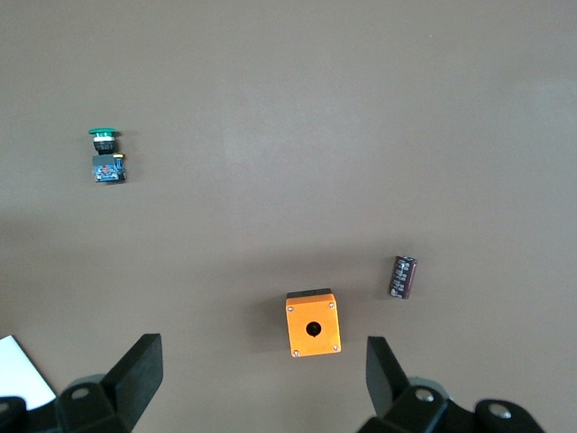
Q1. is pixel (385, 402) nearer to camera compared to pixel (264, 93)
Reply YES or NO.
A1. YES

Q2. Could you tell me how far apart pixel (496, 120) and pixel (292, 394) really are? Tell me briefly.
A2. Around 54.5 cm, point to point.

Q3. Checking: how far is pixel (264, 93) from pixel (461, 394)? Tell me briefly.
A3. Just about 58.4 cm.

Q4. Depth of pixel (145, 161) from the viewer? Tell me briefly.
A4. Depth: 54.2 cm.

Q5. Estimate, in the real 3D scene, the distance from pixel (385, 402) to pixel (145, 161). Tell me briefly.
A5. Roughly 51.8 cm.

